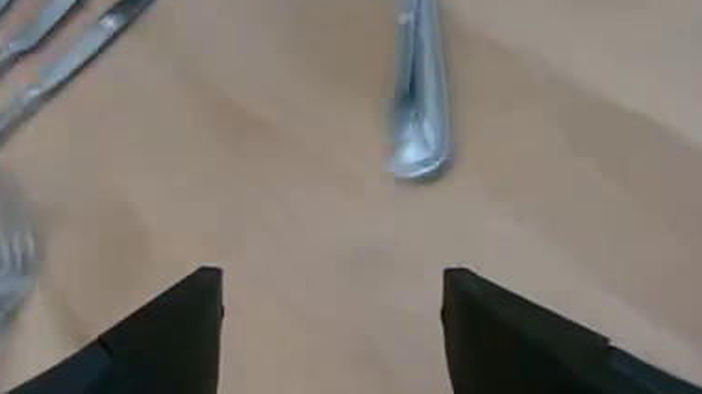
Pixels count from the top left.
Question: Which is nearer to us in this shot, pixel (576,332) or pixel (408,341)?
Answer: pixel (576,332)

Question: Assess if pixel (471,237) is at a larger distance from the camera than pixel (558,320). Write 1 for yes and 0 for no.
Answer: 1

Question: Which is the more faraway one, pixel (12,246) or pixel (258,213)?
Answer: pixel (12,246)

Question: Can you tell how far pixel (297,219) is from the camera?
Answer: 8.3 inches

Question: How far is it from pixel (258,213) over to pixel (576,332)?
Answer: 5.9 inches

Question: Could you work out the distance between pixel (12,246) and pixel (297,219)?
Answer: 5.6 inches

